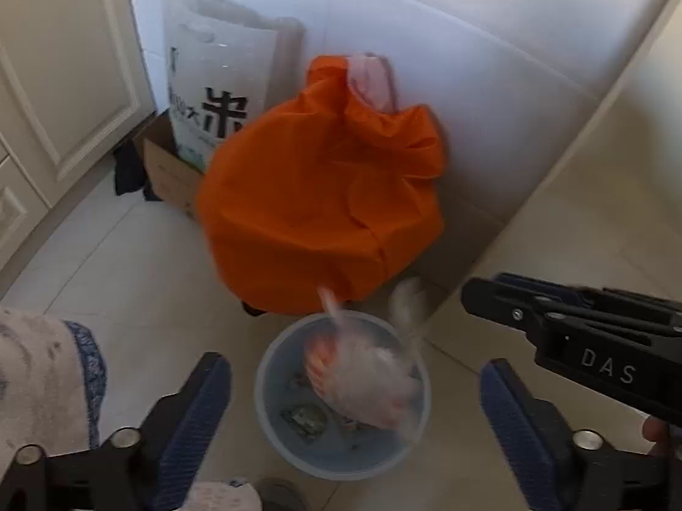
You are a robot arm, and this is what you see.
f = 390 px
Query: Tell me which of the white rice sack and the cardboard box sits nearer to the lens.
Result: the white rice sack
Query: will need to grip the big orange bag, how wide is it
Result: 399 mm
